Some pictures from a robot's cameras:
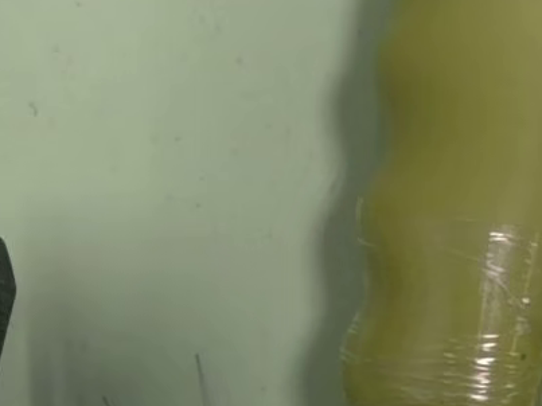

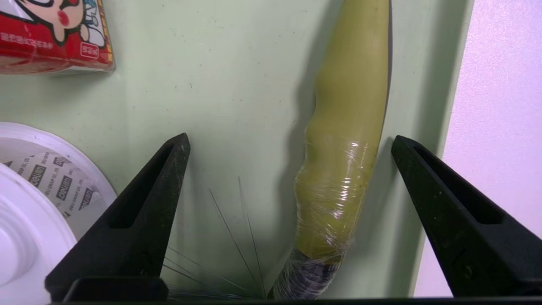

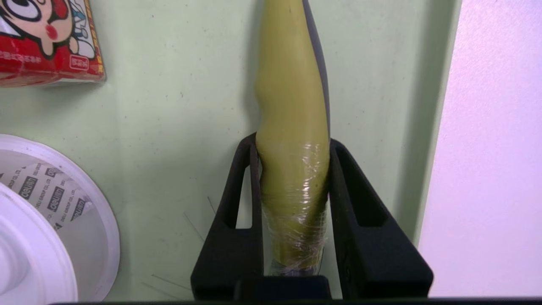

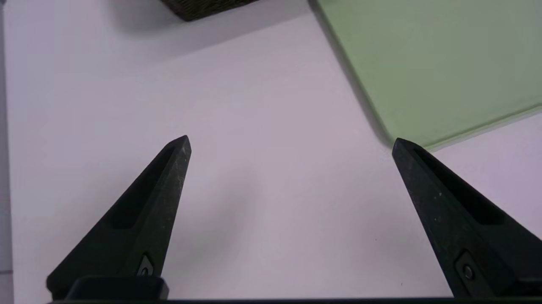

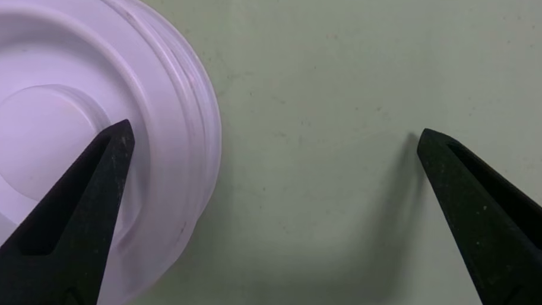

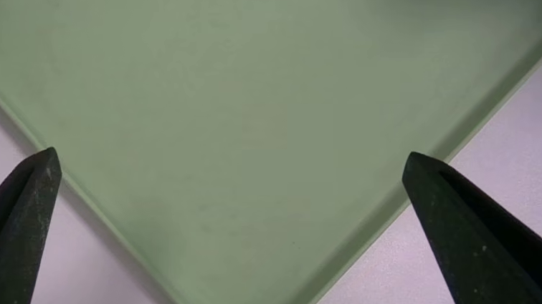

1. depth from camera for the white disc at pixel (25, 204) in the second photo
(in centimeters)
Roughly 9.8 cm
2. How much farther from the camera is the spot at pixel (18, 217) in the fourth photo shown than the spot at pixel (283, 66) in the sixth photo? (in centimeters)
4.1 cm
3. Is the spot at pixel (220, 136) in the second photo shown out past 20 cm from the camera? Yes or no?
No
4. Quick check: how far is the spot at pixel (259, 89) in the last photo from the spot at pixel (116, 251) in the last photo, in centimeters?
Roughly 11.6 cm
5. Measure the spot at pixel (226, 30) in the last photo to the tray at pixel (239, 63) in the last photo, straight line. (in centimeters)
Roughly 2.1 cm
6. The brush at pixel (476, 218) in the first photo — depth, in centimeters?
Roughly 10.9 cm
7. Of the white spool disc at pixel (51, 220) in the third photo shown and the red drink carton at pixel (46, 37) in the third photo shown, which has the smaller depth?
The red drink carton
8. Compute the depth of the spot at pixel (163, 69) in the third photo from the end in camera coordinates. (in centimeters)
Roughly 35.1 cm
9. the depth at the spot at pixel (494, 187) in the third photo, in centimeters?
Roughly 13.4 cm
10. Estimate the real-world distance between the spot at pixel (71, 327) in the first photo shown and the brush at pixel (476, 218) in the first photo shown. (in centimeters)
Roughly 7.0 cm
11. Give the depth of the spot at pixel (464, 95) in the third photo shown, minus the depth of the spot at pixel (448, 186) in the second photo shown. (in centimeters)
3.3 cm
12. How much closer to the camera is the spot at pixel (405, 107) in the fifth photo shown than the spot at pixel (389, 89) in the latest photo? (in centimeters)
14.9 cm
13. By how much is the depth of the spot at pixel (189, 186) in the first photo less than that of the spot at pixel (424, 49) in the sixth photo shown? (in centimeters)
15.5 cm
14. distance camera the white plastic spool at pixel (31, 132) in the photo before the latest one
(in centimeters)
Roughly 11.5 cm
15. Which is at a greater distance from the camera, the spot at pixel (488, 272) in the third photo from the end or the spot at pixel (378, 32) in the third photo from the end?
The spot at pixel (378, 32) in the third photo from the end
